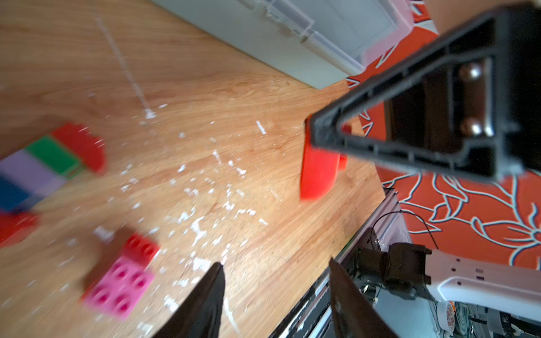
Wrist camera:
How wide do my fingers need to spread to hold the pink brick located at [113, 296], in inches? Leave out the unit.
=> 1.6
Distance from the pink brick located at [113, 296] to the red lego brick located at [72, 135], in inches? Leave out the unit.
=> 5.9
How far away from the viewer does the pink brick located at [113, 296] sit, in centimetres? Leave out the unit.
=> 18.3
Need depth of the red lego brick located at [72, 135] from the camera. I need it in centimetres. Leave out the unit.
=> 17.9
